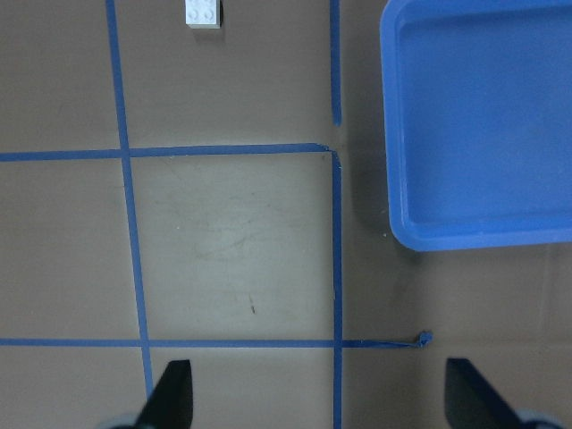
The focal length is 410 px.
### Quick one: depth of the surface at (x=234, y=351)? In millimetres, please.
approx. 492 mm

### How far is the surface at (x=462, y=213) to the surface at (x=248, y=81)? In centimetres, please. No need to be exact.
approx. 26 cm

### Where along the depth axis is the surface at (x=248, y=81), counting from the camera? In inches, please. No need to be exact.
approx. 17 in

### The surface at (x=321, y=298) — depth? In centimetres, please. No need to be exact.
approx. 47 cm

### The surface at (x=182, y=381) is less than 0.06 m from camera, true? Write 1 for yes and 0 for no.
0

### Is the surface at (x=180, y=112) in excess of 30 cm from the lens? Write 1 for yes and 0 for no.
1

